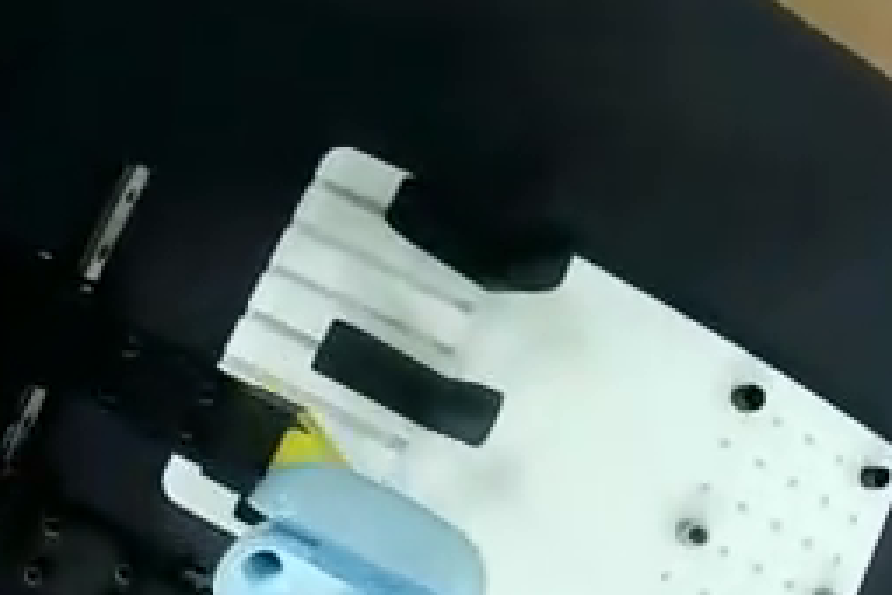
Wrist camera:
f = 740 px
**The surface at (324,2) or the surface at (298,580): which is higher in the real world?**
The surface at (298,580).

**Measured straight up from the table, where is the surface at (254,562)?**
Around 13.8 cm.

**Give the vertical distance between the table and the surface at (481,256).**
Around 3.0 cm.

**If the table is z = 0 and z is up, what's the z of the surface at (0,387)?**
Around 13.1 cm.

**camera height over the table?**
Around 28.4 cm.

